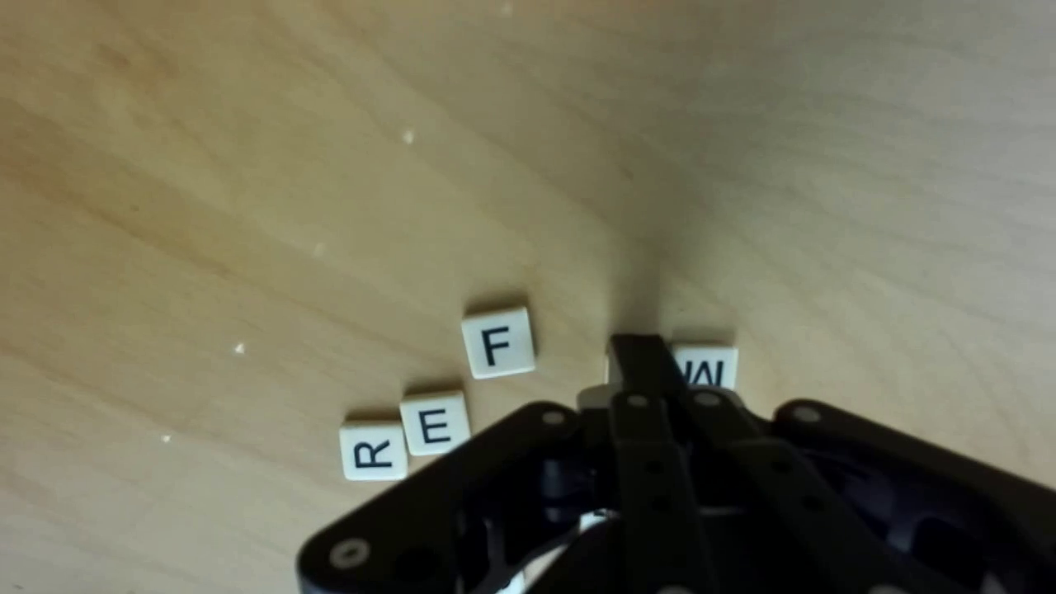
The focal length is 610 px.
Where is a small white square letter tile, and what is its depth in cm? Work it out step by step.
Position in the image: (372, 440)
Edges: (341, 451), (406, 450)
Apparent span = √((406 − 341)² + (451 − 450)²) = 65 px
True span ≈ 2.0 cm
Distance = focal length × true span / apparent span = 610 × 2.0 / 65 = 18.8 cm
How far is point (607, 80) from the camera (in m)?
0.153
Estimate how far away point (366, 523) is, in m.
0.091
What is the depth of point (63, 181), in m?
0.160
